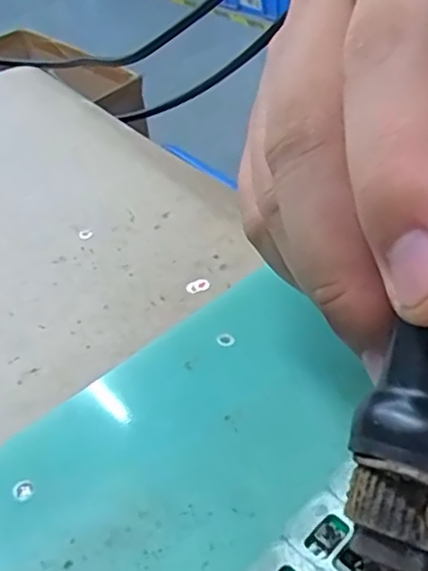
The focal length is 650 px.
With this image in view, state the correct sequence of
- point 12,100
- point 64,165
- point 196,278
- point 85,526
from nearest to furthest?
point 85,526, point 196,278, point 64,165, point 12,100

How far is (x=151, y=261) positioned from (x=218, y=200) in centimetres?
4.7

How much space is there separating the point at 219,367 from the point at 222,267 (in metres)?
0.078

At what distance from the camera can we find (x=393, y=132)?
4.10 inches

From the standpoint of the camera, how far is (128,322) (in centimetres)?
24.2

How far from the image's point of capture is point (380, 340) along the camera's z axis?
0.398ft

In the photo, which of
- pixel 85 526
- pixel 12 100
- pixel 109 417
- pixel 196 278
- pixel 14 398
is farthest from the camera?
pixel 12 100

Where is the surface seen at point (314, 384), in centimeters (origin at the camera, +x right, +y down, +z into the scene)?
(2.7, 2.7, 18.0)

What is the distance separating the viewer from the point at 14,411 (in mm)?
218

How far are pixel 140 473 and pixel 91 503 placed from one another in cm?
1.4

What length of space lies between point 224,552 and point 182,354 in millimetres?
60

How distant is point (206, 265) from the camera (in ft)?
0.853

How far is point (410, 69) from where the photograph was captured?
0.108 m

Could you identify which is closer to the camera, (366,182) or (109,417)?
(366,182)

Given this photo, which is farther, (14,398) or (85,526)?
(14,398)

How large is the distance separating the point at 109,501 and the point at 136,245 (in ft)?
0.446

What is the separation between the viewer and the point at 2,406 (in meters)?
0.219

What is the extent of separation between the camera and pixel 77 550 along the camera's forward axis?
14.4cm

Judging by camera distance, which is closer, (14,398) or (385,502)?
(385,502)

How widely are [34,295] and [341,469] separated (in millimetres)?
144

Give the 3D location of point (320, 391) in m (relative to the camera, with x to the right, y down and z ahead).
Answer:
(0.028, 0.028, 0.179)

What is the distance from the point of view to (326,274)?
0.124 m

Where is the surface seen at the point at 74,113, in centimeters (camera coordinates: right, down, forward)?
(-7.9, -9.8, 36.0)
